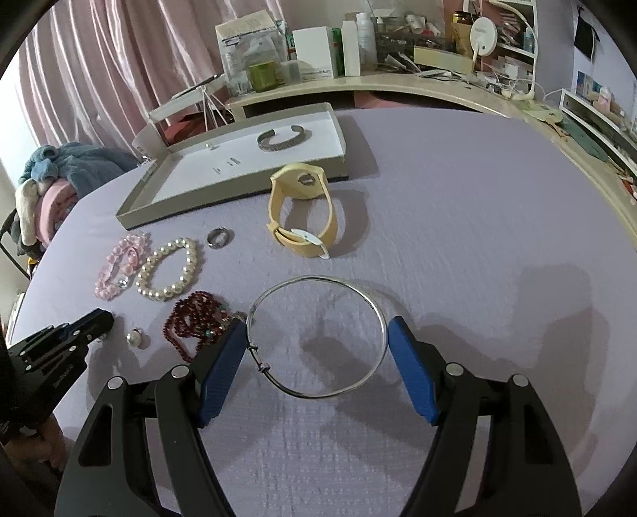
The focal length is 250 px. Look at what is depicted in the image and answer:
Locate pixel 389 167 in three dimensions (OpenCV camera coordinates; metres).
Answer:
(0.074, -0.094, 0.236)

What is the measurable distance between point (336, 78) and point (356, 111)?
1.365 ft

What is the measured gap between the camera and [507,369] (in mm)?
104

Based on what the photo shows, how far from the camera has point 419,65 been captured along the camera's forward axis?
60.8cm

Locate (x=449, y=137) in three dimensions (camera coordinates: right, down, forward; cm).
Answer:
(17.9, -16.5, 26.9)

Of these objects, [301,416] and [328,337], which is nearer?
[301,416]

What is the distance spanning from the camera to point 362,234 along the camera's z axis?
185mm

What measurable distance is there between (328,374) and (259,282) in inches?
3.23

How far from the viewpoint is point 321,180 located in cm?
18.7

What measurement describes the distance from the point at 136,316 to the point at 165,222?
12.1 centimetres

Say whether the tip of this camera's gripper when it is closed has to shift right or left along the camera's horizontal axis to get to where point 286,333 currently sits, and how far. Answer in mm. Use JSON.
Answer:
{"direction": "left", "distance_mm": 20}

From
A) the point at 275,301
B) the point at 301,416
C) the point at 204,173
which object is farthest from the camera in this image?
the point at 204,173

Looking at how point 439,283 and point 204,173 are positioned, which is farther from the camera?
point 204,173

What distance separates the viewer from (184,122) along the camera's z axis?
0.71m

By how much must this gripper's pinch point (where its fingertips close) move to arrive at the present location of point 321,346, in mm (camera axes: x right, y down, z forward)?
(1, 15, 9)

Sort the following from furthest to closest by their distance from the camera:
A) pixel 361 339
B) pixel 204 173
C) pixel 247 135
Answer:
pixel 247 135 > pixel 204 173 > pixel 361 339

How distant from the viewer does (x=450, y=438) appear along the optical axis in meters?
0.04

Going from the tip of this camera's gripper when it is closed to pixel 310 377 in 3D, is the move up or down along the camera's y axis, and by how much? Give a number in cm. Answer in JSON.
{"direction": "down", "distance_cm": 3.1}

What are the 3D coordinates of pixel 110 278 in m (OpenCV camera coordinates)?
(-0.238, 0.023, 0.207)

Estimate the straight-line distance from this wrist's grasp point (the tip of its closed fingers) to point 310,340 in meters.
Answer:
0.02

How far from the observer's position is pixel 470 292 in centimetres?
14.1

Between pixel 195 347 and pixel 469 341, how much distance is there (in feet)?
0.58

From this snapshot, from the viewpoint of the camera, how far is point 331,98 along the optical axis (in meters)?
0.66

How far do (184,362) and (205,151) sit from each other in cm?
34.1

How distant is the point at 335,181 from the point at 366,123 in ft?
0.53

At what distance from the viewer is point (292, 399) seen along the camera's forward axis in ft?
0.40

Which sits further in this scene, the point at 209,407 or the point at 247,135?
the point at 247,135
